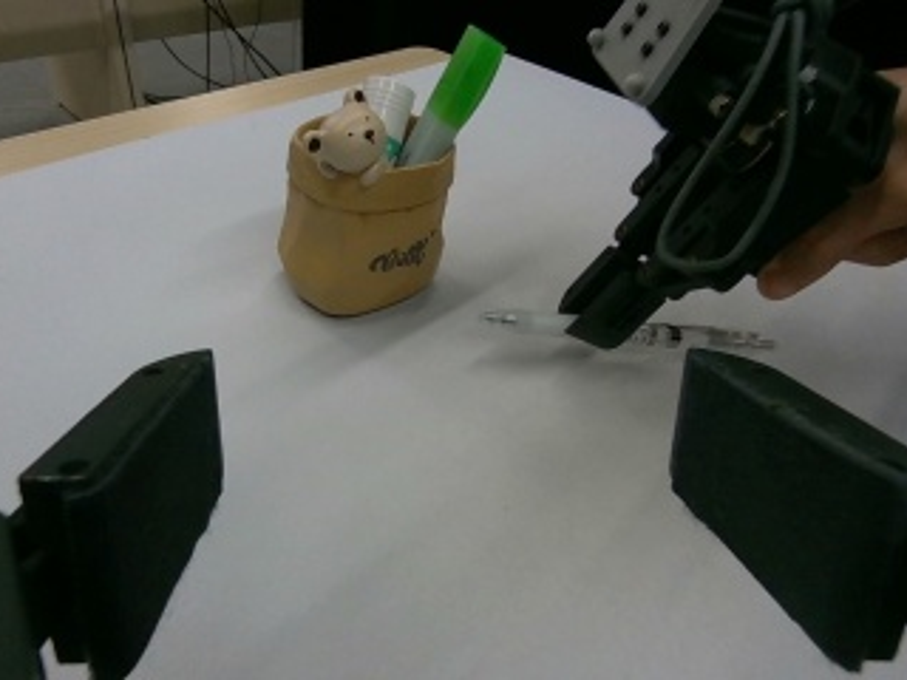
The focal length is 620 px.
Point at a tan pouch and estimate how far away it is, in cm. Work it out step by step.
Pixel: (361, 236)
Opposite edges: (286, 212), (441, 232)
Size in pixels = √((441 - 286)² + (232 - 212)²) = 156 px
True size ≈ 7.4 cm
Depth = focal length × true size / size in pixels = 620 × 7.4 / 156 = 29.4 cm
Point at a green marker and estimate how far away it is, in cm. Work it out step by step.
Pixel: (471, 66)
Opposite edges: (432, 94), (472, 115)
Size in pixels = √((472 - 432)² + (115 - 94)²) = 45 px
True size ≈ 2.1 cm
Depth = focal length × true size / size in pixels = 620 × 2.1 / 45 = 28.9 cm
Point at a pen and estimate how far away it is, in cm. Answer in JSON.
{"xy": [667, 335], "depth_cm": 30.1}
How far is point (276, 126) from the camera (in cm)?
46.8
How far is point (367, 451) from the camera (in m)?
0.25
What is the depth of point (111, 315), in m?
0.29
